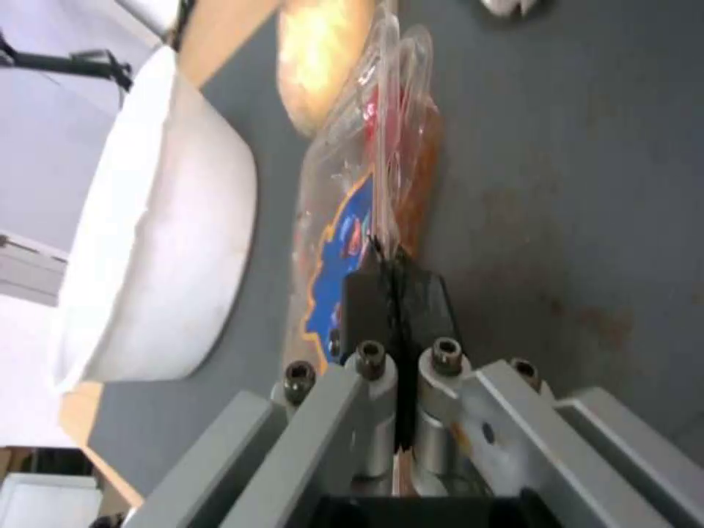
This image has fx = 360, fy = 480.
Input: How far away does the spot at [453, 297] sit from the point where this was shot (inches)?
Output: roughly 6.5 inches
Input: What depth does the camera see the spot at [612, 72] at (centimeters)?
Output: roughly 13.9 centimeters
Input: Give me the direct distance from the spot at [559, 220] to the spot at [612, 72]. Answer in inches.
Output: roughly 1.9 inches
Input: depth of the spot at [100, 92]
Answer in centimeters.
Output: roughly 100.6 centimeters
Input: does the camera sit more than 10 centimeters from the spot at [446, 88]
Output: yes
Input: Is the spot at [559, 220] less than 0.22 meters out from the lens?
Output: yes
